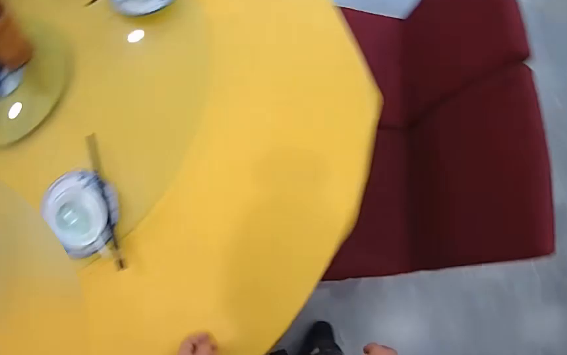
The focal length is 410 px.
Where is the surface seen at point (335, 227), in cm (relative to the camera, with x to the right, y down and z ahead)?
(10.1, 9.8, 78.5)

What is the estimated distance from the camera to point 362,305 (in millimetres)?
1559

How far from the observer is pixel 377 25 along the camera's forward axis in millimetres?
1365

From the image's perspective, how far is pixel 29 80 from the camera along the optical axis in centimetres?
81.6

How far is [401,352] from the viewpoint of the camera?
1.53 meters

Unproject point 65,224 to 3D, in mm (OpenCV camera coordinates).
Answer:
(-383, 82, 642)

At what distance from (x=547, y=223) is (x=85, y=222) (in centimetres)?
85.7

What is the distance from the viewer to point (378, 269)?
3.547 feet

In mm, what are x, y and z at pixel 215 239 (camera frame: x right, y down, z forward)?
(-123, 114, 735)

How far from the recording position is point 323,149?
81.1 centimetres

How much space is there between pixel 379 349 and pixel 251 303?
25.9cm

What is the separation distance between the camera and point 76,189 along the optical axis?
0.68 meters

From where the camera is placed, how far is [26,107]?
3.67 m

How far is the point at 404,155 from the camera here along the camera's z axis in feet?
3.62
